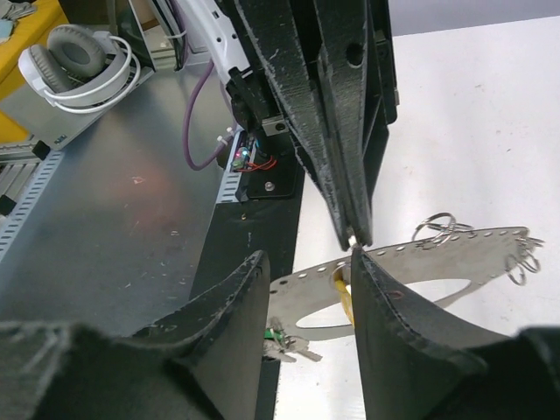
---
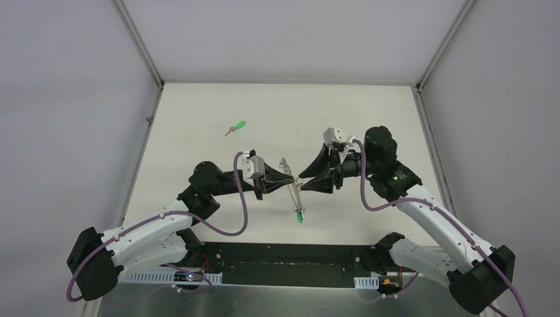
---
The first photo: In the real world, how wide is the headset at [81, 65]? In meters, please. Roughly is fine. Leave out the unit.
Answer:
0.18
